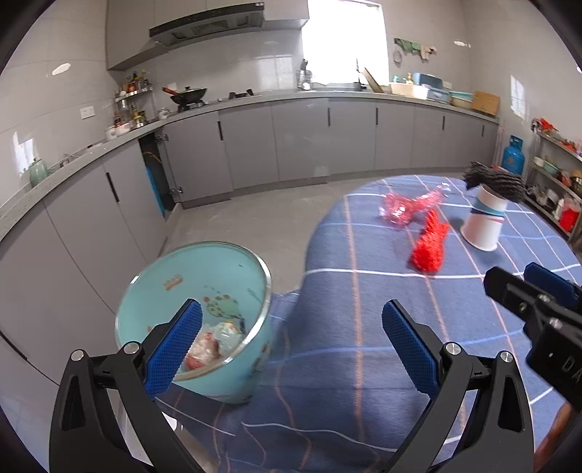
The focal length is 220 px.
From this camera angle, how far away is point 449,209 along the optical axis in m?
0.34

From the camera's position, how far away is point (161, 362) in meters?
0.06

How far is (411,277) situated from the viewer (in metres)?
0.23

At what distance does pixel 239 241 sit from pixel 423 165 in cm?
191.6

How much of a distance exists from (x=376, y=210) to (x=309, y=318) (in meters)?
0.21

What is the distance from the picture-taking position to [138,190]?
38.39 inches

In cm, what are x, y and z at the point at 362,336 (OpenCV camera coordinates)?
(6.1, 8.4, 17.5)

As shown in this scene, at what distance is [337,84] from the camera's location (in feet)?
6.04

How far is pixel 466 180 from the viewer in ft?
0.88

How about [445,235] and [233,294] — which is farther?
[233,294]

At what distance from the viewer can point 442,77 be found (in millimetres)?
1777

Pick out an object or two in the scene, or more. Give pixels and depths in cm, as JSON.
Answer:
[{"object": "teal bin", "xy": [204, 292], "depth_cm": 38.0}]

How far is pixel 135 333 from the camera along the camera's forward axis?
242 millimetres

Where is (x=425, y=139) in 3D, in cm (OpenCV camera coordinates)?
(130.0, -96.7, 174.8)

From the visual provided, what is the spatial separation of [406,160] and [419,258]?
2048 mm

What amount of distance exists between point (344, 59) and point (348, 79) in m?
0.24

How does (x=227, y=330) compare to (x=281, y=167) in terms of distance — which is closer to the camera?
(x=227, y=330)

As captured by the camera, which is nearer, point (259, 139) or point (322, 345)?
point (322, 345)
